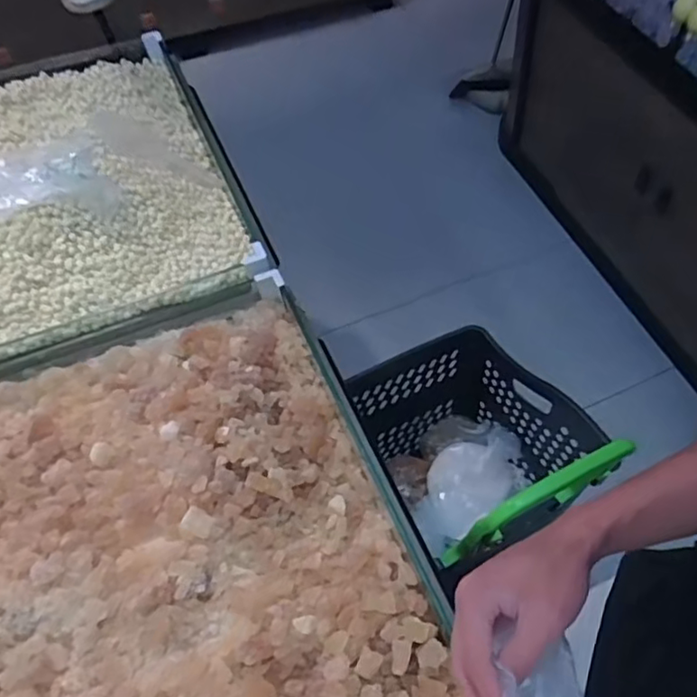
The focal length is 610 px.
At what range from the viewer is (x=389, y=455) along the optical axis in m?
1.463

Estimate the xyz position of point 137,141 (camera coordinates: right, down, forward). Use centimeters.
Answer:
(-39.0, -38.6, 125.6)

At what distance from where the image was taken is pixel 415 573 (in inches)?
28.23

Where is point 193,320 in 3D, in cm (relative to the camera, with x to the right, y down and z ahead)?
(-24.0, -3.8, 102.2)

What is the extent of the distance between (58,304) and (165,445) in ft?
1.040

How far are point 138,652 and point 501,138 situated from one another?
243.7cm

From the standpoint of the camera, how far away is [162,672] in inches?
26.10

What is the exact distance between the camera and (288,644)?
2.236 feet

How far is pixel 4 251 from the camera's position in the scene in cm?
105.1

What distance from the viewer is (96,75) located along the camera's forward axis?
140.6 centimetres

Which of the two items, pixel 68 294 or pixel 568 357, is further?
pixel 568 357

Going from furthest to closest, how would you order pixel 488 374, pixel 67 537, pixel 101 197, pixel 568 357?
pixel 568 357 → pixel 488 374 → pixel 101 197 → pixel 67 537

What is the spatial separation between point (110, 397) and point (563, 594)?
73.1cm

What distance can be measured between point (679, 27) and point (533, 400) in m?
0.963

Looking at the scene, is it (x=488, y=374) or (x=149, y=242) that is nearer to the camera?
(x=149, y=242)

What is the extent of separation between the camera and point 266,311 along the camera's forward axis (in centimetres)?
99.5

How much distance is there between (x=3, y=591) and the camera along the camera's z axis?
689mm

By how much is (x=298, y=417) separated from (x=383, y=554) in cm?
23.4

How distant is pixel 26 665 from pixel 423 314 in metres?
1.458

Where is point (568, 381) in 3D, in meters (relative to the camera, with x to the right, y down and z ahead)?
(0.653, 0.105, 1.725)

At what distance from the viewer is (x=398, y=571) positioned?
0.727 metres

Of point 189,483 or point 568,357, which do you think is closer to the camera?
point 189,483

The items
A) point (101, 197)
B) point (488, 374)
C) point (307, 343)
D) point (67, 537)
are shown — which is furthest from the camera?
point (488, 374)
